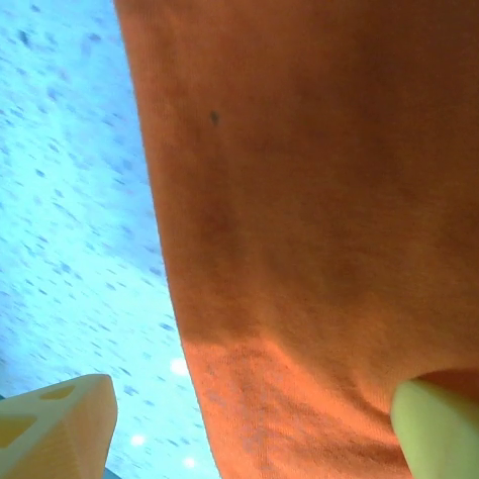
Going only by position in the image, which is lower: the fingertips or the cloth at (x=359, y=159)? the fingertips
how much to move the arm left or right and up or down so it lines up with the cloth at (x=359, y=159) 0.019 m to the right, then 0.054 m up
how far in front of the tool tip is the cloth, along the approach approximately 0.005 m
